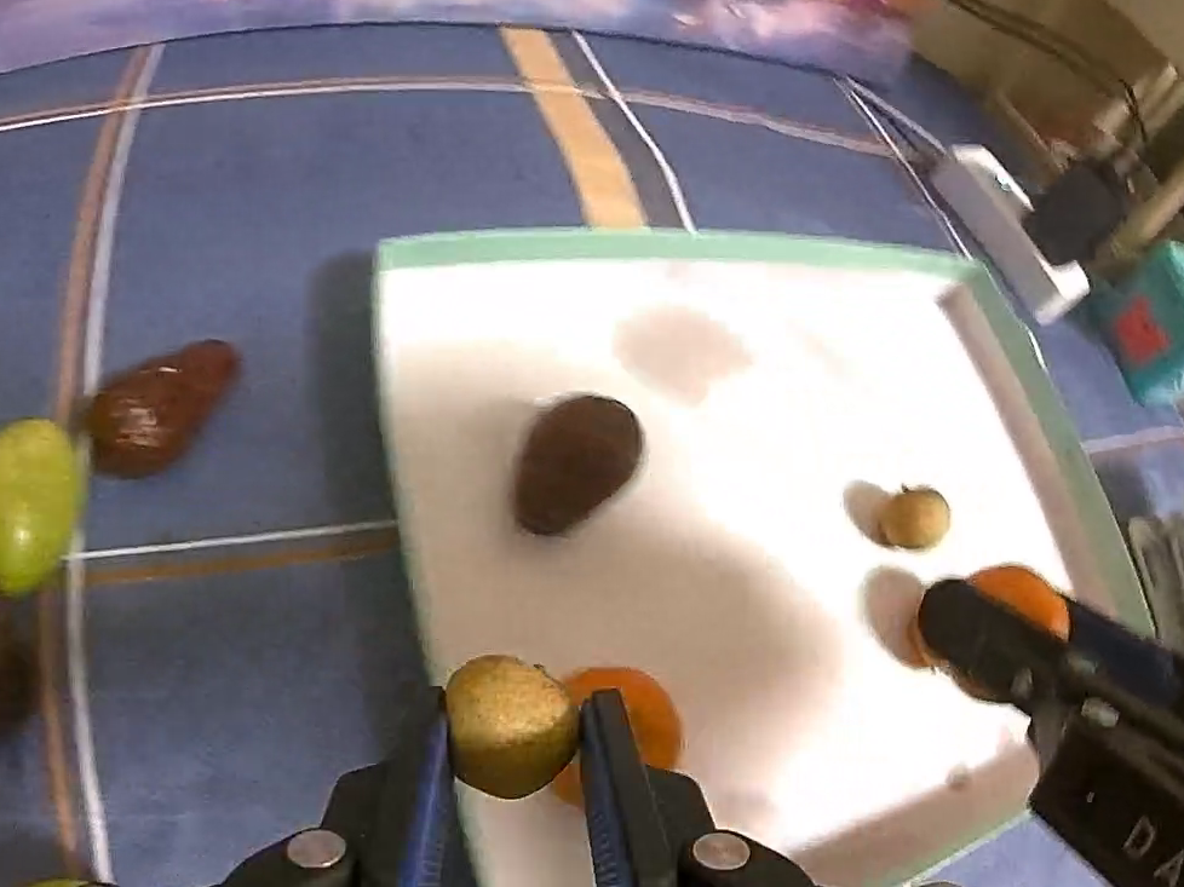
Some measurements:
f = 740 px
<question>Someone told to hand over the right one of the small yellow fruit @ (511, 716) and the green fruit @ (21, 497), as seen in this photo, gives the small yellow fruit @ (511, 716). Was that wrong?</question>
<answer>No.</answer>
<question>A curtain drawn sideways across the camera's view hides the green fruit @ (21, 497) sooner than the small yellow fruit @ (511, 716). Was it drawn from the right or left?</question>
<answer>Left.</answer>
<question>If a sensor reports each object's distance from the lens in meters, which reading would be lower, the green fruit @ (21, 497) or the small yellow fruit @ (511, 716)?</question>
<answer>The small yellow fruit.</answer>
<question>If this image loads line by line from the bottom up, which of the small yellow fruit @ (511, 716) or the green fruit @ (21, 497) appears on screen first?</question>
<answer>The small yellow fruit.</answer>
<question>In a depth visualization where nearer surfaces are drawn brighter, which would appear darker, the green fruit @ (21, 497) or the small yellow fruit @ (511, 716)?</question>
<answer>The green fruit.</answer>
